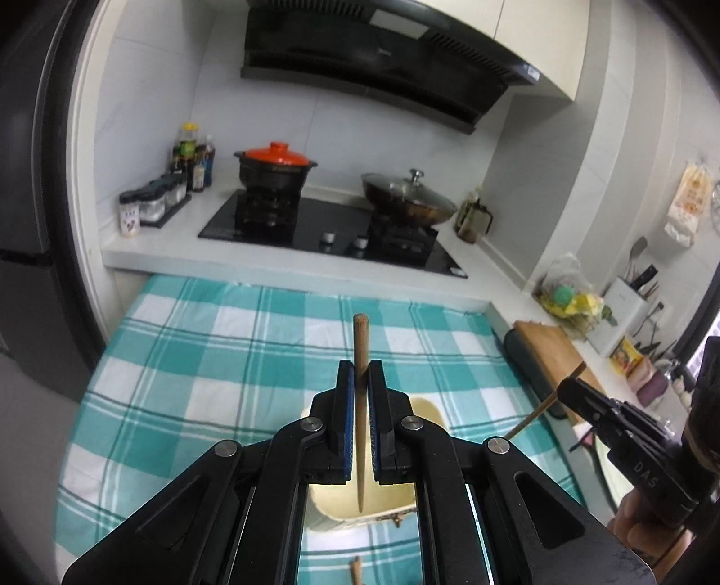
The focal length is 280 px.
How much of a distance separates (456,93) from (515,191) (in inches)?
17.02

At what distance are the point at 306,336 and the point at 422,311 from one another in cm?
29.9

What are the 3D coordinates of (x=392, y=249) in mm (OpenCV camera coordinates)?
(101, -140, 789)

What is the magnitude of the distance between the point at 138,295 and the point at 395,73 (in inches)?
37.53

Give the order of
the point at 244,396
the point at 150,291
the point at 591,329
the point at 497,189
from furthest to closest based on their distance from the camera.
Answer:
the point at 497,189, the point at 591,329, the point at 150,291, the point at 244,396

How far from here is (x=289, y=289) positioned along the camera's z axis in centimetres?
59.9

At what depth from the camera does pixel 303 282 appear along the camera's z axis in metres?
0.596

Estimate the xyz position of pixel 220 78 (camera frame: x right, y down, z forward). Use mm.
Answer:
(-500, -802, 683)

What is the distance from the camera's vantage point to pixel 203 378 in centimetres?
37.1

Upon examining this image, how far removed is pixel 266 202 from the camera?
727mm

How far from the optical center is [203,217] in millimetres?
669

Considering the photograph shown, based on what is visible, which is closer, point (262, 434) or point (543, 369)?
point (262, 434)

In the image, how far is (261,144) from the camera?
0.881m

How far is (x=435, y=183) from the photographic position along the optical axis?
1080 mm

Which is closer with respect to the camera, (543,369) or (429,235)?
(543,369)

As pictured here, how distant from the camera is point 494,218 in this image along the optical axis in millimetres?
1015

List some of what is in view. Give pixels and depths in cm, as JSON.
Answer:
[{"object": "teal-and-white checked cloth", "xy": [216, 360], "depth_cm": 40.5}, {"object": "cream container", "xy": [425, 407], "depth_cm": 29.8}]

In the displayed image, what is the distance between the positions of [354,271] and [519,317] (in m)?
0.474
